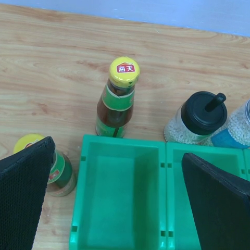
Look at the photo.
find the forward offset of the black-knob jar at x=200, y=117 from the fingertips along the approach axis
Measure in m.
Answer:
0.134 metres
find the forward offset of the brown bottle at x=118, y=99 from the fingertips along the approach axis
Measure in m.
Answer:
0.113 metres
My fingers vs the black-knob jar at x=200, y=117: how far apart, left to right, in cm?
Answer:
right: 11.4 centimetres
